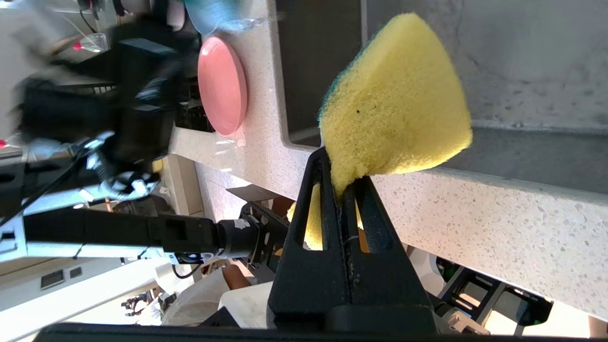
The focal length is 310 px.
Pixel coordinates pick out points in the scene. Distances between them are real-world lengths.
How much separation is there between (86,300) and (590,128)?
13.487ft

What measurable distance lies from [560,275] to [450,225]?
0.101m

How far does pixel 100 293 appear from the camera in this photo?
10.709 feet

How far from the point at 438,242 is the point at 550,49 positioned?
0.300 meters

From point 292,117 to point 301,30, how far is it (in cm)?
15.6

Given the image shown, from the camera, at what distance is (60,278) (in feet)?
10.428

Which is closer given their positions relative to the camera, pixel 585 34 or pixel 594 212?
pixel 594 212

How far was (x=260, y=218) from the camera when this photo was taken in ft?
2.397

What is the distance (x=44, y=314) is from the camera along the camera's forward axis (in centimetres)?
298.7

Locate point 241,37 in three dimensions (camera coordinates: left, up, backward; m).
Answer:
(0.121, 0.258, -0.581)

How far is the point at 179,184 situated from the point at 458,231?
1.223 meters

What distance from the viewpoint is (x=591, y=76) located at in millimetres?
376

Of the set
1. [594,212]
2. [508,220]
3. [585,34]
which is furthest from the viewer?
[585,34]

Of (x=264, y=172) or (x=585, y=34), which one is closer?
(x=585, y=34)

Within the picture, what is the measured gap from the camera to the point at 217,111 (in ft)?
2.285

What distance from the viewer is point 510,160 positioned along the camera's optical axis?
338 millimetres

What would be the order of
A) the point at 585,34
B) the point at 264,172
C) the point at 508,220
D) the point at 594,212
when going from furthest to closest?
the point at 264,172, the point at 585,34, the point at 508,220, the point at 594,212

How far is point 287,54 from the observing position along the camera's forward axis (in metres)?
0.538

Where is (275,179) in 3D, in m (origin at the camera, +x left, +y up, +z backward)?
(0.059, -0.014, -0.608)

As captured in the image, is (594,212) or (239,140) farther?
(239,140)

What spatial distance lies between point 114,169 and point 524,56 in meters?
0.550

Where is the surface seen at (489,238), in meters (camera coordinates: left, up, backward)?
(-0.187, -0.066, -0.305)

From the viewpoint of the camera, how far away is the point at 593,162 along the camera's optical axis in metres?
0.303
